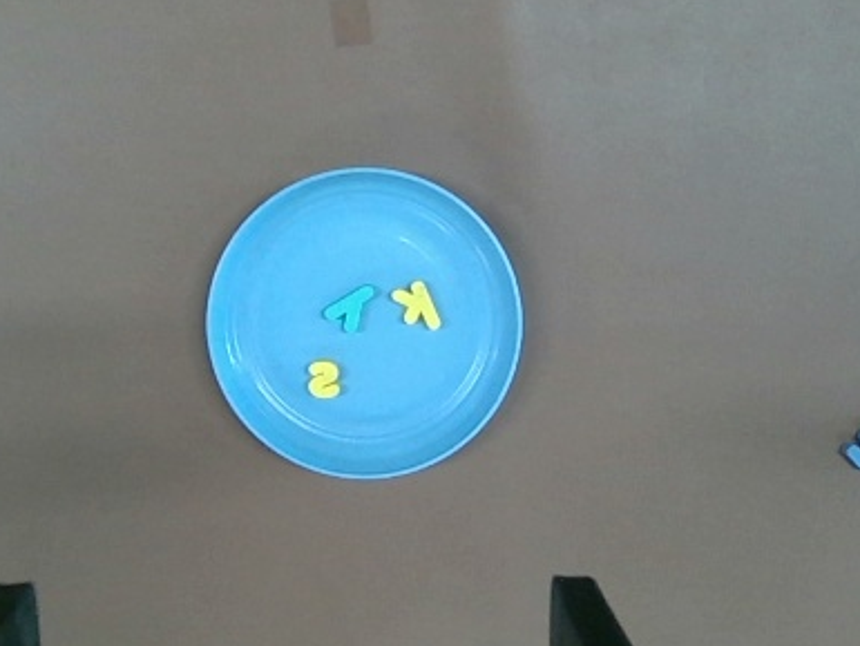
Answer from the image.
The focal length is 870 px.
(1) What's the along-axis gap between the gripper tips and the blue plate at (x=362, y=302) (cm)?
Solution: 39.5cm more.
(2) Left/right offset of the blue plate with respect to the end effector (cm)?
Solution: It comes to 1.6cm to the right.
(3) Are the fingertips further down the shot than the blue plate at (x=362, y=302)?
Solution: Yes.
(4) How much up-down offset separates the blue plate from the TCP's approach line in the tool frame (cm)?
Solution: 0.6cm up in the tool frame.
